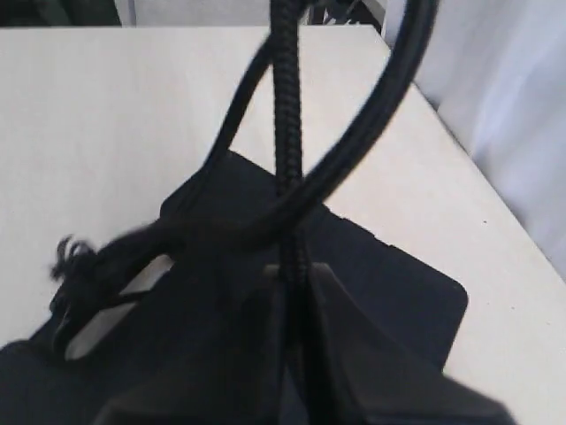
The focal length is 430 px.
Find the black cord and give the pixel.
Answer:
[288, 132]

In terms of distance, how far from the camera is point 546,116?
0.389 m

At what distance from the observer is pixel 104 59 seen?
1.624 feet

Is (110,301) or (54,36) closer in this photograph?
(110,301)

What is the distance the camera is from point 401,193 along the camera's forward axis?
1.417 ft

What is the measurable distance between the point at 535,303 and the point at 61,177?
420mm

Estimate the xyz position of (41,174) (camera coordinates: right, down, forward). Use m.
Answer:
(-0.209, -0.018, 0.382)

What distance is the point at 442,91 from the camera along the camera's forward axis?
0.514 metres

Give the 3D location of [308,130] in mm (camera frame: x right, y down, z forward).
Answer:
(28, -70, 471)

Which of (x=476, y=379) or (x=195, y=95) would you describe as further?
(x=195, y=95)

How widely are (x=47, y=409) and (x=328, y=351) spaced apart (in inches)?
8.28

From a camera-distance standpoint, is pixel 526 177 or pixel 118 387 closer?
pixel 118 387

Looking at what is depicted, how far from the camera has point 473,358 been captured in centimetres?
33.1

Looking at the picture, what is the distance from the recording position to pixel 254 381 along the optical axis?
0.062 metres

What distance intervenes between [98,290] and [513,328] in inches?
12.48

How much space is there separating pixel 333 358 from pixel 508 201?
17.17 inches

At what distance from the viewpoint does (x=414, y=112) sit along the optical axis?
520mm

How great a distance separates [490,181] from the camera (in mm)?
467
